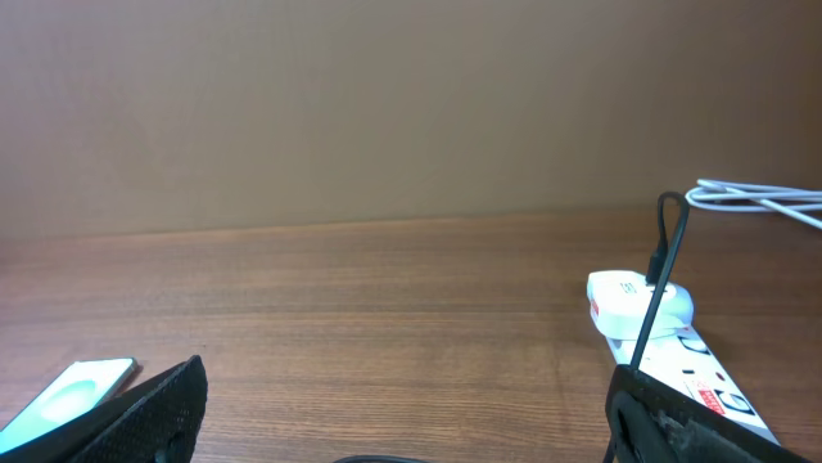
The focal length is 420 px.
(1) Are the gripper fingertips closer than 20 cm to the phone? (yes/no)
Solution: no
